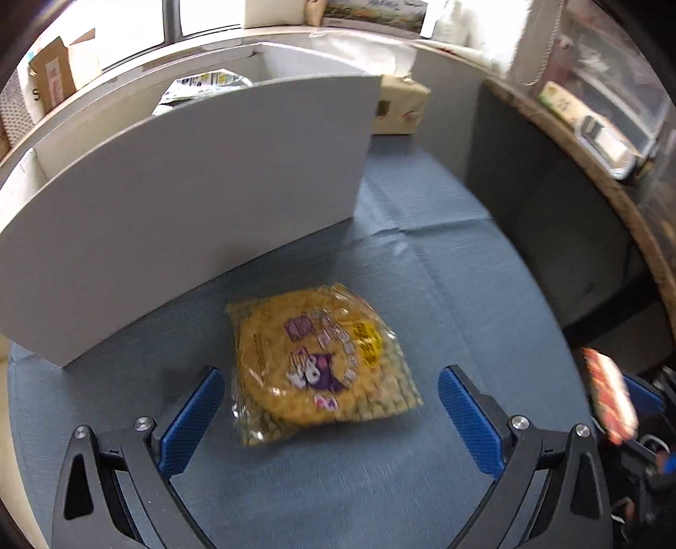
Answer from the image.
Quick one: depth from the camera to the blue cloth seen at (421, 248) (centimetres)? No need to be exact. roughly 20 cm
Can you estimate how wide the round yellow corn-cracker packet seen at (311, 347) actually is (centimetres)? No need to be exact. roughly 8 cm
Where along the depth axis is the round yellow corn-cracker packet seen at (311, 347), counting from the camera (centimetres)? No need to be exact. roughly 13 cm
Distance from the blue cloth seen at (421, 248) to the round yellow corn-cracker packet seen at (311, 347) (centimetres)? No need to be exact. roughly 12 cm
